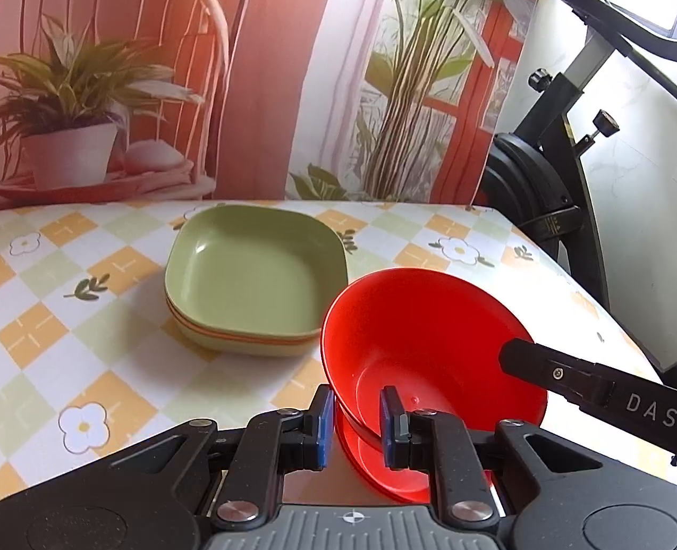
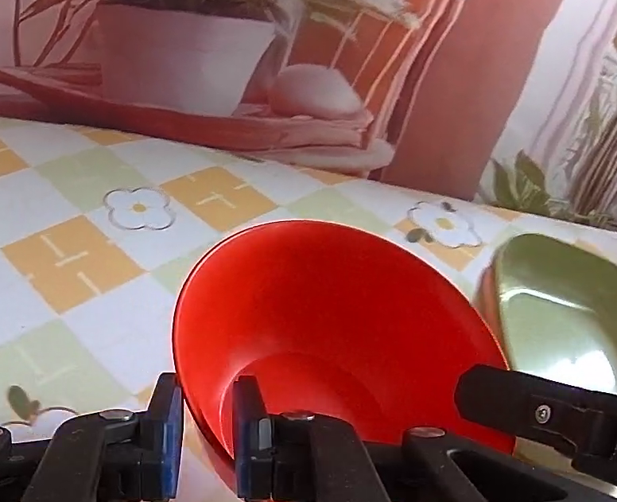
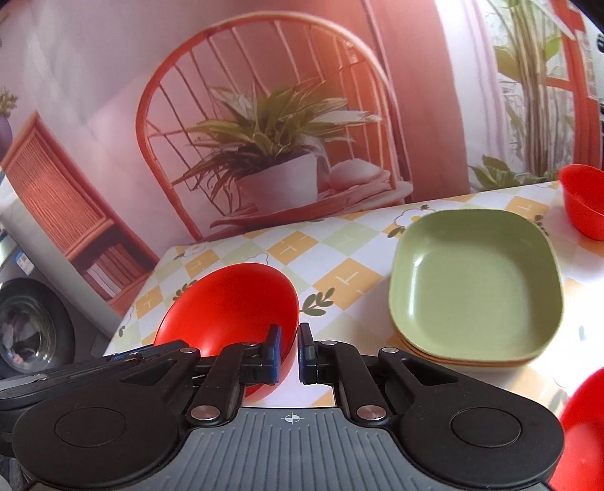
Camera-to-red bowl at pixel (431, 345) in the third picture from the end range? 9 inches
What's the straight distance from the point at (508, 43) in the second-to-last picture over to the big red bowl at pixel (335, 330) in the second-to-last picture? 16 inches
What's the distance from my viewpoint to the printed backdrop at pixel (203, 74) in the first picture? 18 inches
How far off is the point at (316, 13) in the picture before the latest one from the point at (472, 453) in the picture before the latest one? 17 inches
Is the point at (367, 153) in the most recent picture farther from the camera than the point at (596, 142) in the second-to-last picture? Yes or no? no
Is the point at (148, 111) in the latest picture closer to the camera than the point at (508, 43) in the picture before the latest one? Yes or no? yes
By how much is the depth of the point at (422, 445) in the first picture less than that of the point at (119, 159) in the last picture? 12 inches
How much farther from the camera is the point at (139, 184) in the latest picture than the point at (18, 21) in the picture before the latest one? 3 inches
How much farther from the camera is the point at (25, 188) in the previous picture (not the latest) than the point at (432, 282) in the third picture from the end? 5 inches
